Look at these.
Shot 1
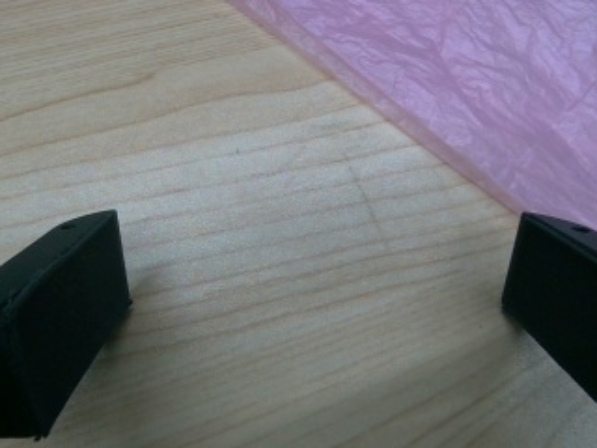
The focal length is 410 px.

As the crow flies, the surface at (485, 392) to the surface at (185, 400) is 65 mm.
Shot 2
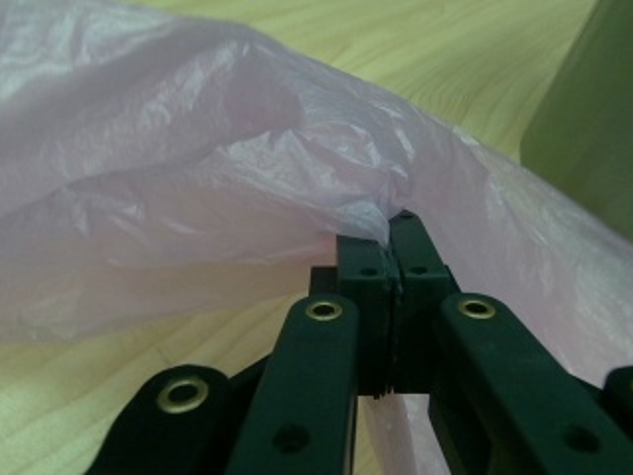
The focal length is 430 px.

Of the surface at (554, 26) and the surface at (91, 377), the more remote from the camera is the surface at (554, 26).
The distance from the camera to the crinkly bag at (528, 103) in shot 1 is 124 mm.
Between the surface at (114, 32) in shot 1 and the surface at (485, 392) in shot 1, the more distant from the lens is the surface at (114, 32) in shot 1.
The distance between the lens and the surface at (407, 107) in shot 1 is 122 mm.
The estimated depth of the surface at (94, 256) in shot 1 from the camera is 74 mm.
